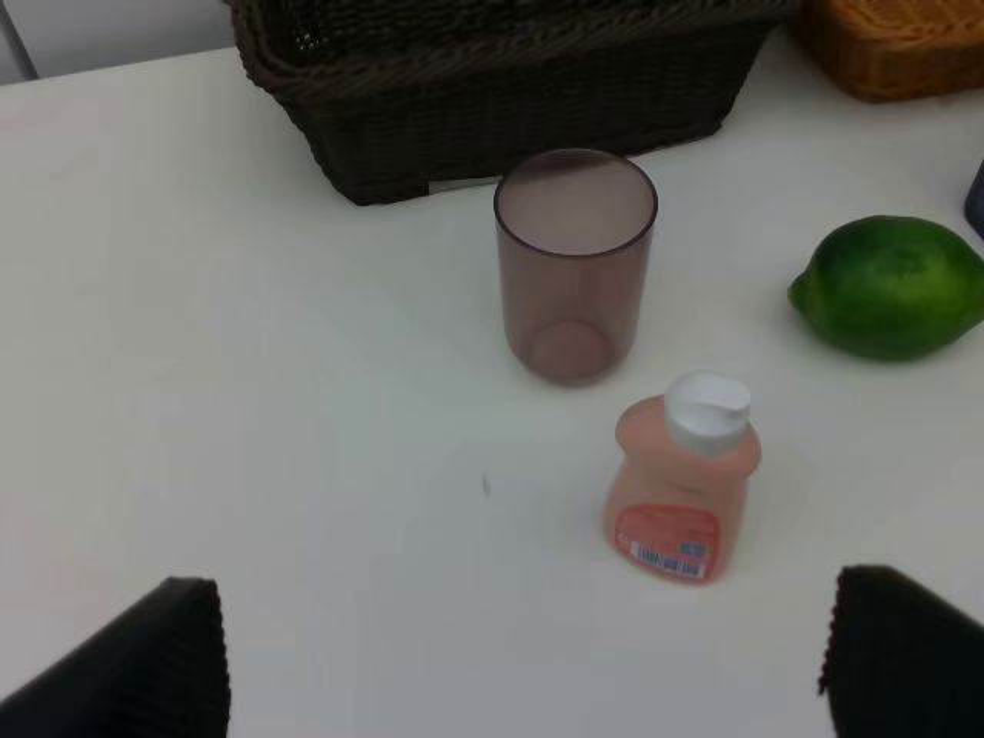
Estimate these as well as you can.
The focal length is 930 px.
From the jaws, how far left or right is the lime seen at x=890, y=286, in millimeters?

Maybe 173 millimeters to the right.

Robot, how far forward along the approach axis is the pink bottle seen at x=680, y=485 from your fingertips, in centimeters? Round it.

19 centimeters.

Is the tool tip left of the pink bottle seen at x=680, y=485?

Yes.

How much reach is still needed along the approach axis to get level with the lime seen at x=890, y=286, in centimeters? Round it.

30 centimeters more.

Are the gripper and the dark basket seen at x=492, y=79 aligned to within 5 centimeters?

Yes.

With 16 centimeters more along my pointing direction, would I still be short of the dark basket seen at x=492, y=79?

Yes.

